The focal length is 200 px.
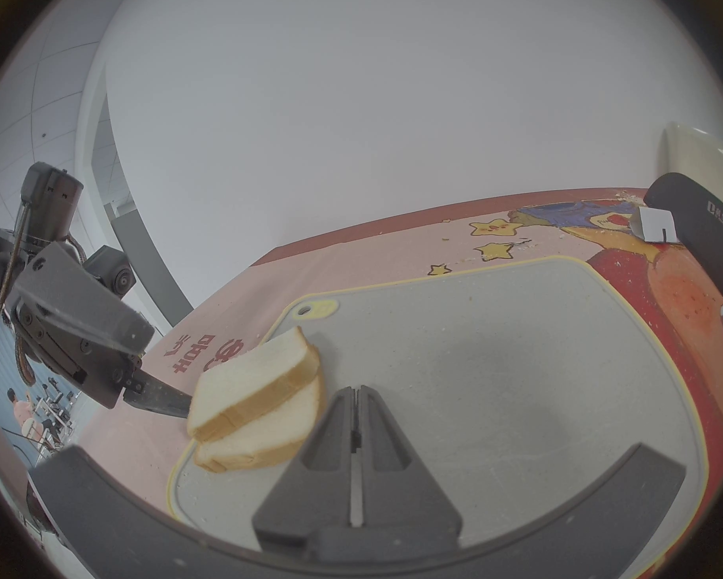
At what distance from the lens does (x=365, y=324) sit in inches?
5.40

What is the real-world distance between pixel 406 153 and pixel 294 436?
402 millimetres

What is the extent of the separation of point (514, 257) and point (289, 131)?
0.453 m

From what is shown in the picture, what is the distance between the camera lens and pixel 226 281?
696mm

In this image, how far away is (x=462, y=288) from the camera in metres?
0.134

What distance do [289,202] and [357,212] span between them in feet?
0.553

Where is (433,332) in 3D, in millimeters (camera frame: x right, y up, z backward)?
(41, -24, -111)

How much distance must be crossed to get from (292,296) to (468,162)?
353 mm

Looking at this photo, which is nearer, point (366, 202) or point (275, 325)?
point (275, 325)

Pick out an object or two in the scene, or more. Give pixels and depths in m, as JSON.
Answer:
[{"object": "cutting board", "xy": [492, 363], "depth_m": 0.082}]

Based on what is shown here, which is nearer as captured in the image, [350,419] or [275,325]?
[350,419]

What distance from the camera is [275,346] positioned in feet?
0.354

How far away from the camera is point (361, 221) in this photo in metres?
0.417

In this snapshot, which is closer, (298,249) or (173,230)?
(298,249)

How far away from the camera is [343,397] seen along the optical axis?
0.260 ft

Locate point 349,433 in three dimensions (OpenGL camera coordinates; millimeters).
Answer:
(-4, -49, -61)

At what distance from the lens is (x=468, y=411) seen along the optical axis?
0.225 ft

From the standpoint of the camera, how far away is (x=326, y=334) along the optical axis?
5.52 inches
